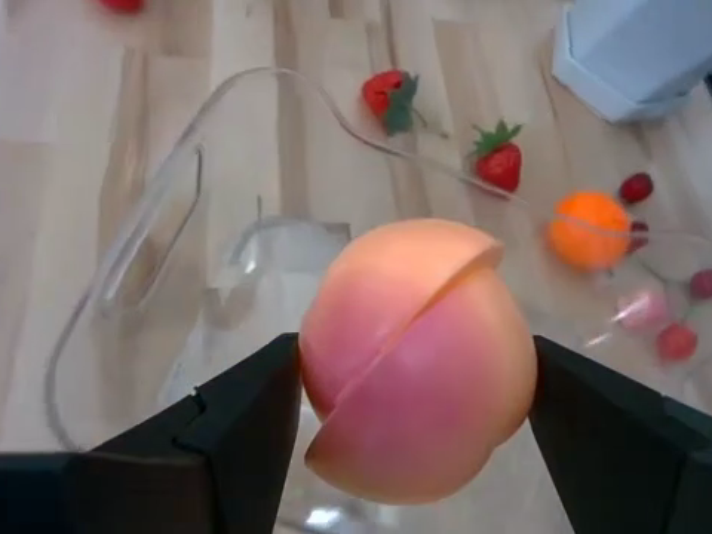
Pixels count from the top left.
> please estimate depth for the surface at (226,232)
(in centimeters) Tell me briefly.
Looks like 28.9cm.
> please estimate depth for the surface at (484,31)
(in centimeters) Tell me briefly.
Looks like 41.1cm.
> please estimate depth for the surface at (454,340)
(in centimeters) Tell me briefly.
Looks like 8.3cm.
